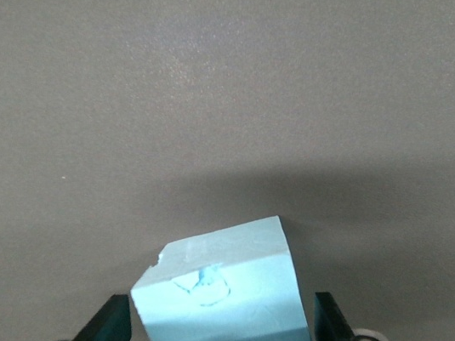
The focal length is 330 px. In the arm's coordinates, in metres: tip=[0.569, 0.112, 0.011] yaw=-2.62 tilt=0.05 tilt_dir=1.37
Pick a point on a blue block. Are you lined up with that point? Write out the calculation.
Blue block: at (224, 324)
Spot straight below the gripper: (223, 316)
Gap right in the picture ≈ 0.006 m
Gap up in the picture ≈ 0.020 m, after correcting for the viewing angle (in raw pixels, the point is below the landing spot)
Picture right, in the arm's axes = (cos(yaw), sin(yaw)) = (cos(-2.62), sin(-2.62)) = (-0.867, -0.498)
Picture up, in the arm's axes = (-sin(yaw), cos(yaw)) = (0.498, -0.867)
Move = gap right * picture right + gap up * picture up = 0.006 * (-0.867, -0.498) + 0.020 * (0.498, -0.867) = (0.005, -0.020) m
Target = tip + move = (0.569, 0.112) + (0.005, -0.020) = (0.574, 0.092) m
Length of the move = sqrt(0.005^2 + (-0.020)^2) = 0.021 m
Lined up (within 0.02 m)? 0.021 >= 0.02, so no
